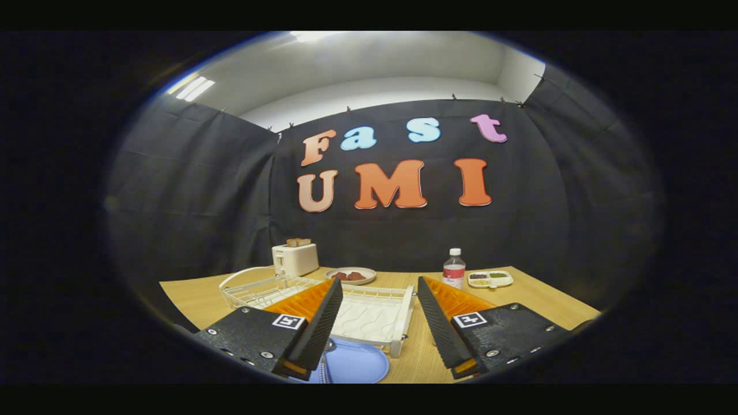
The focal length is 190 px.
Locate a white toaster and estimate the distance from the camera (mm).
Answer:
[294, 259], 634 mm

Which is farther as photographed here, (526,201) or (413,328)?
(526,201)

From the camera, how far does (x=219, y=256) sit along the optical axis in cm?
75.4

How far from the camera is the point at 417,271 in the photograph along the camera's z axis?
75.1 cm

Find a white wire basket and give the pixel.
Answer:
[253, 286]

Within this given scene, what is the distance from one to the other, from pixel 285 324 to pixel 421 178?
0.782 meters

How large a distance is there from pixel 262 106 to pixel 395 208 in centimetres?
181.6

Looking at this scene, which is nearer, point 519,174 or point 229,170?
point 519,174

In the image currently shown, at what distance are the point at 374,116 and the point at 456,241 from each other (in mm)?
796

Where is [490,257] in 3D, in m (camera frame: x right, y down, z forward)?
(0.497, 0.208, 0.683)

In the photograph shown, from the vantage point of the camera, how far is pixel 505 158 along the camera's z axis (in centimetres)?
67.1

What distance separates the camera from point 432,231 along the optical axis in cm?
75.0

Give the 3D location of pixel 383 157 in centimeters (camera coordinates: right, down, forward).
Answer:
(4.0, -30.0, 82.2)

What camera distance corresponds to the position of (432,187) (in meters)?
0.758

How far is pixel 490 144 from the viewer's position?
690mm

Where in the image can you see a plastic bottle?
(454, 268)

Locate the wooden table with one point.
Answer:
[536, 300]

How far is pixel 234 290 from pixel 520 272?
0.948 m

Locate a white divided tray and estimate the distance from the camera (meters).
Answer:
(490, 279), 0.518 meters

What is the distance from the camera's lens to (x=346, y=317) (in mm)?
355

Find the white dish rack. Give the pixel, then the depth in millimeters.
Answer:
(372,314), 369 millimeters

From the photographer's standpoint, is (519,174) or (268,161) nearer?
(519,174)

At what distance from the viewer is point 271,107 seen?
1311 millimetres
